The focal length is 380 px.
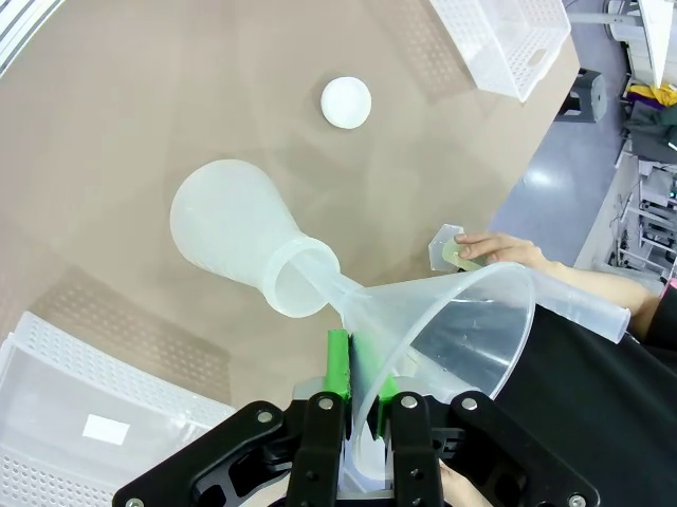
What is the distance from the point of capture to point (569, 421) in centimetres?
38.0

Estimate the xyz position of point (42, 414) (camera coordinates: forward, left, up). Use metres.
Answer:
(0.289, 0.311, -0.162)

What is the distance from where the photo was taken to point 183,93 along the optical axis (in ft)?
0.945

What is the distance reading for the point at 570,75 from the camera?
606 mm

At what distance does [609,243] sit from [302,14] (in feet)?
15.923

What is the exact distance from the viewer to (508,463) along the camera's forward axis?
0.081 meters

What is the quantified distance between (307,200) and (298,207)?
1.2 cm

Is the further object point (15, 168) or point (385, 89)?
point (385, 89)

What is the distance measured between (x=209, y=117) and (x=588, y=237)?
12.915ft

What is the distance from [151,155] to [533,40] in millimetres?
542

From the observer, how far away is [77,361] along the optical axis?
26.2cm

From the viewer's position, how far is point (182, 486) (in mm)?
71

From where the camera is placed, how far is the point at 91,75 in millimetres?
238

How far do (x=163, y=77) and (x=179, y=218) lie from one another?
12.3cm

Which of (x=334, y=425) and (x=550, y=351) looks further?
(x=550, y=351)

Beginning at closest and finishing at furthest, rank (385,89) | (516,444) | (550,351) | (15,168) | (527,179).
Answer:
1. (516,444)
2. (15,168)
3. (385,89)
4. (550,351)
5. (527,179)

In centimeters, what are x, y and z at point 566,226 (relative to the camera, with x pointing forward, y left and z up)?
(282.3, -189.2, 27.7)

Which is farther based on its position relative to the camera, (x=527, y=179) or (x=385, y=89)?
(x=527, y=179)

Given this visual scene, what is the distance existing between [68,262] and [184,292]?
0.117 m

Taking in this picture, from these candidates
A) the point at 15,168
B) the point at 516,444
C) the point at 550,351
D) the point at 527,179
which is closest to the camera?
the point at 516,444

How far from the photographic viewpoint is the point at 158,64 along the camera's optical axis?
267 mm

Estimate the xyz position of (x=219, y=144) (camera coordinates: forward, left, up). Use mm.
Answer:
(322, 109, 104)

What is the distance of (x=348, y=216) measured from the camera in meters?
0.426
